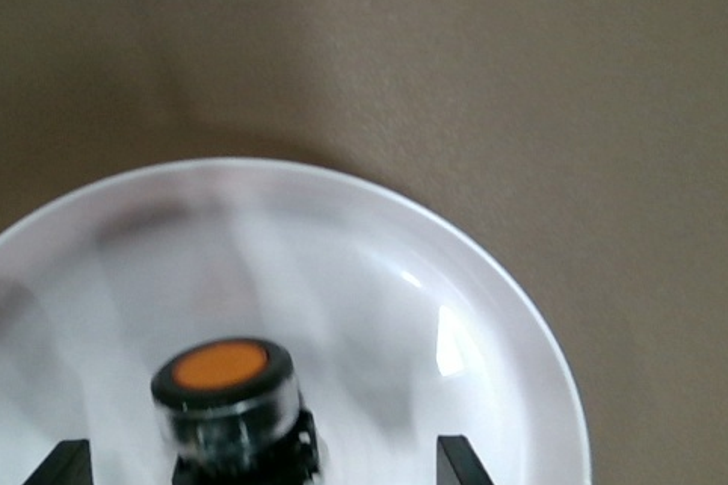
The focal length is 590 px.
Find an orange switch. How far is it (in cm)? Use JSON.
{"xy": [233, 437], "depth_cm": 12.8}
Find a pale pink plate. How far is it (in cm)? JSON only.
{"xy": [452, 277], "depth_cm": 15.0}
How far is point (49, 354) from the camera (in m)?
0.152
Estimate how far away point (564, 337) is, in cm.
16.6
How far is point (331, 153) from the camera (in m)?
0.153
